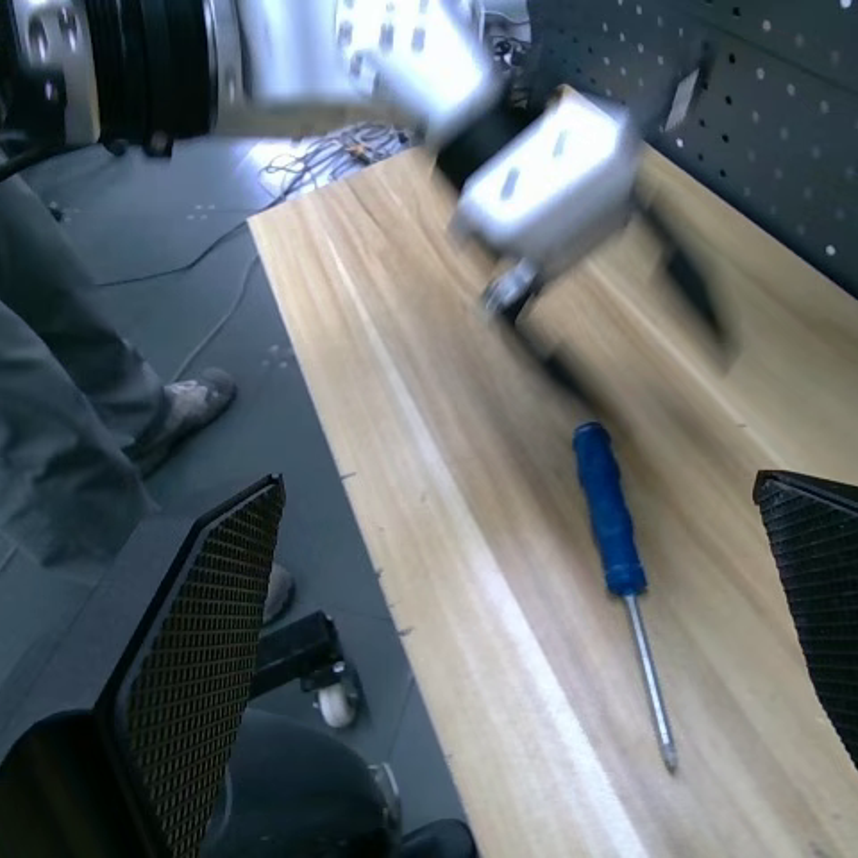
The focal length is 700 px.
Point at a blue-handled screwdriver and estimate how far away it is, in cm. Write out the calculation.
Position in the image: (597, 472)
Endpoints: (586, 424), (673, 771)
Size in pixels = √((673 - 586)² + (771 - 424)²) = 358 px
Real size ≈ 15.1 cm
Depth = focal length · real size / size in pixels = 700 · 15.1 / 358 = 29.5 cm
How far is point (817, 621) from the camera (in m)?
0.088
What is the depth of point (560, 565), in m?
0.302
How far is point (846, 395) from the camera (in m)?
0.331
